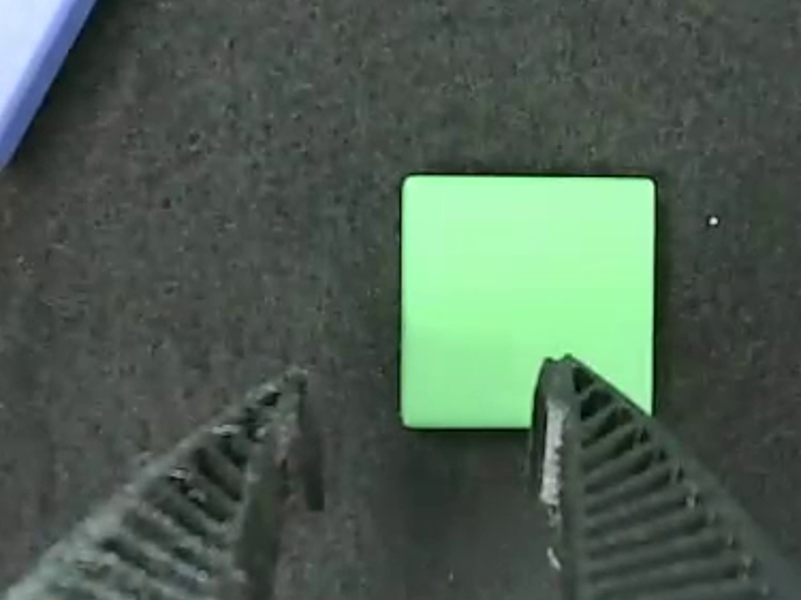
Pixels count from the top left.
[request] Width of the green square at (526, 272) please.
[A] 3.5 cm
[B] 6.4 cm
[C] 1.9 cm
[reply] [A]
